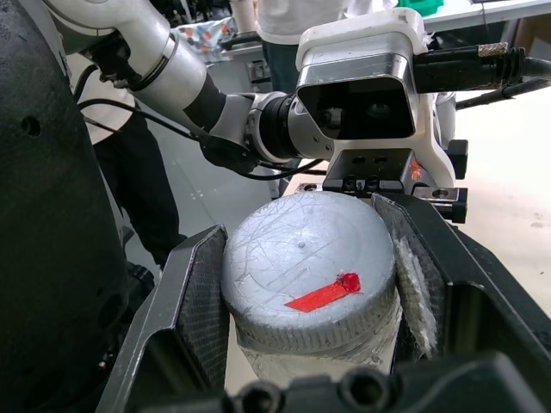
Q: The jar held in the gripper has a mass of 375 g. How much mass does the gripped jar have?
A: The gripped jar has a mass of 375 g.
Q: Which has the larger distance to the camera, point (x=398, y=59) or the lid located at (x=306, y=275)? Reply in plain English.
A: Of the pair point (x=398, y=59) and the lid located at (x=306, y=275), the one farther out is point (x=398, y=59).
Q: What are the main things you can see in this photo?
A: A jar with a scratched grey lid between black gripper jaws, a robot arm with cables, and people standing in the background.
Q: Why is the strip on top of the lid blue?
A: It isn't blue; it's red.
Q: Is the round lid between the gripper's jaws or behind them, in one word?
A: Between
